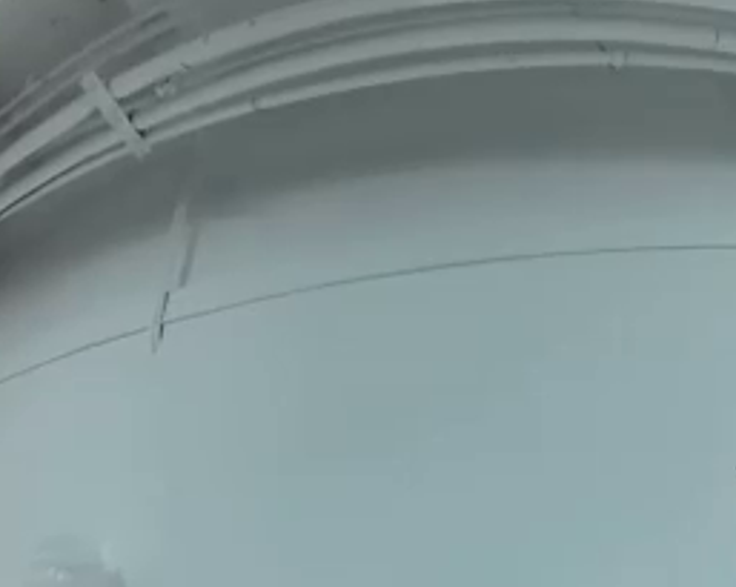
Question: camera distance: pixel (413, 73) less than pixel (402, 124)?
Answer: yes

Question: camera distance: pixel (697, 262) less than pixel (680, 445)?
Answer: no

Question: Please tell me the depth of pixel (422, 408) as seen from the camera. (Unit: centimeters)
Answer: 119.2 centimetres

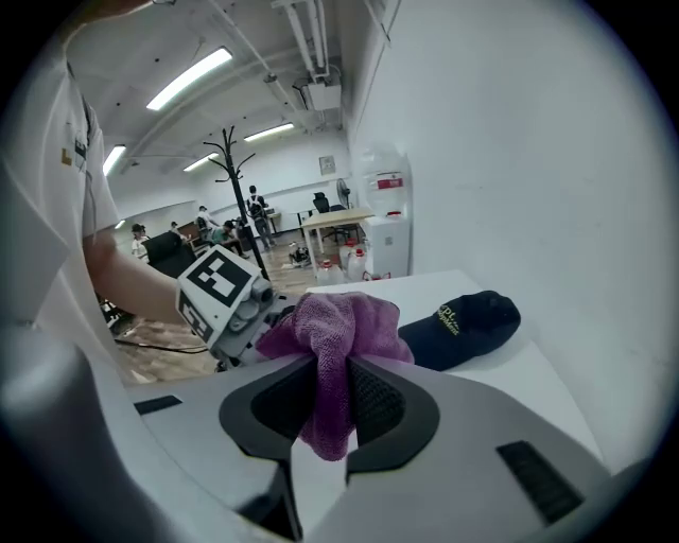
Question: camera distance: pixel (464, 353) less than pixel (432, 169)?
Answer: yes

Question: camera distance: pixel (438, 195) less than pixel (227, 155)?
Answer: yes

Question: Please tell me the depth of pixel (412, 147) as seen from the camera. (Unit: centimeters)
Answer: 78.2 centimetres

